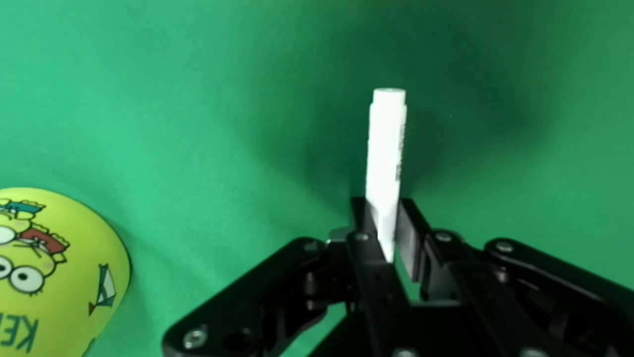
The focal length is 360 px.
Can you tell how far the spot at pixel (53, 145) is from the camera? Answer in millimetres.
162 mm
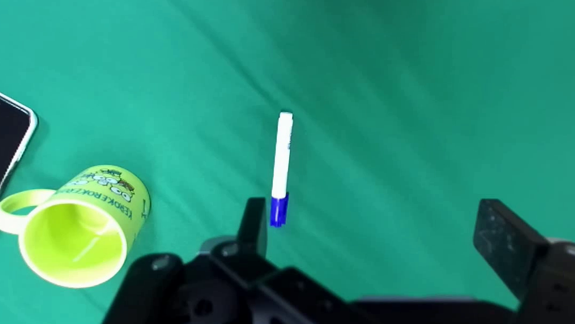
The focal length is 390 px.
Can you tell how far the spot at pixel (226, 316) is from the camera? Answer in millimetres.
116 mm
